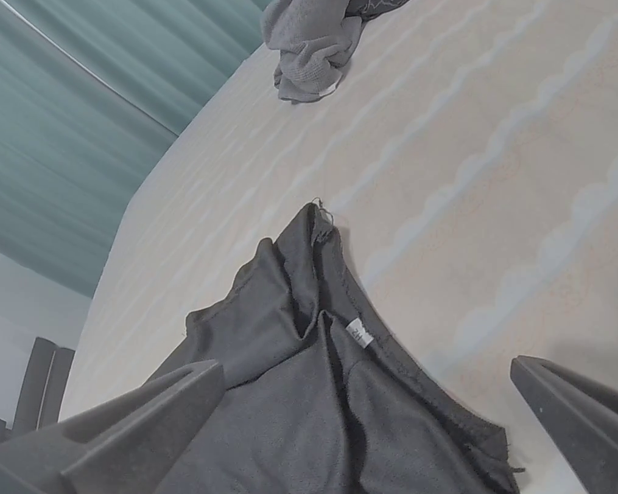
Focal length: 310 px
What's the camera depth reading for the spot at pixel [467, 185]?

approx. 17.3 cm

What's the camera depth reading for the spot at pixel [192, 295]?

approx. 38.7 cm

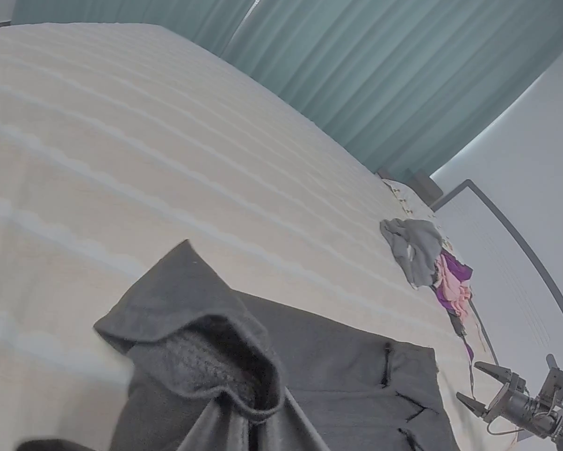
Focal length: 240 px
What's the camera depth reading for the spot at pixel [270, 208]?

approx. 34.6 cm

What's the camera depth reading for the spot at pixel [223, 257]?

approx. 22.8 cm

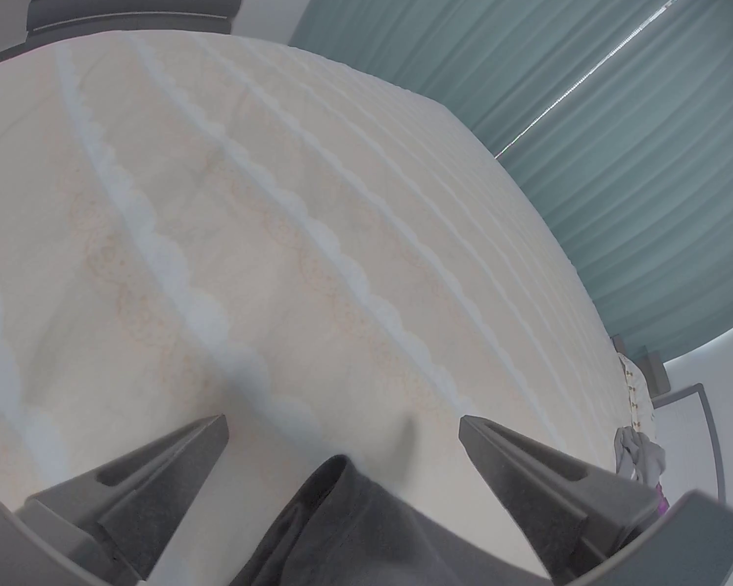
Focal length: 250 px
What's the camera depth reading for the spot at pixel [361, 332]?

approx. 13.0 cm

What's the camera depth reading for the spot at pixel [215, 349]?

approx. 8.6 cm

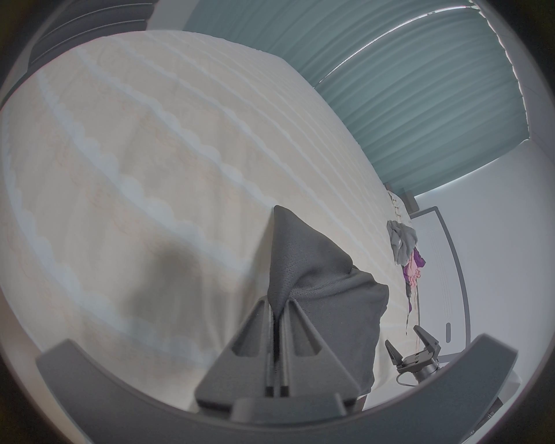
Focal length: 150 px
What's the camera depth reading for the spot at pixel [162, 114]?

approx. 10.9 cm

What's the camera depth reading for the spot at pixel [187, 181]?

approx. 11.5 cm

